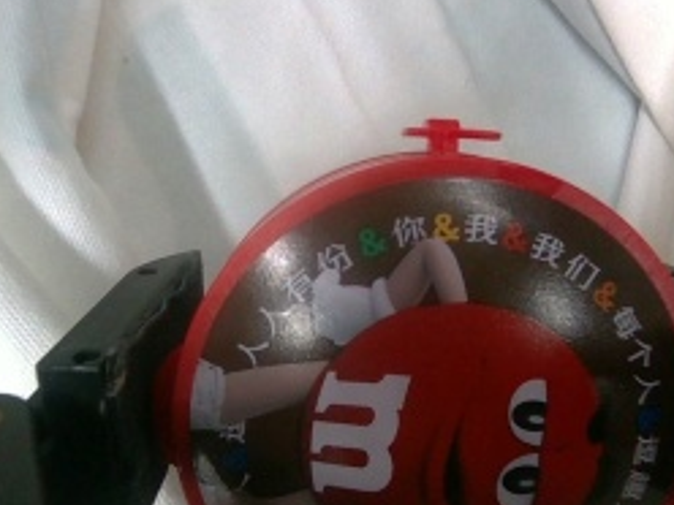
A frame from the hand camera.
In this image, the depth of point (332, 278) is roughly 2.8 inches.
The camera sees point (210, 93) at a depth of 6.8 inches.
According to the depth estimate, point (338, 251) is 2.8 inches from the camera.
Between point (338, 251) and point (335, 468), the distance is 1.1 inches.
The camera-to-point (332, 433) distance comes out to 2.9 inches.
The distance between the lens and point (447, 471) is 2.9 inches.
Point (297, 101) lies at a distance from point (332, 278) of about 4.6 inches.
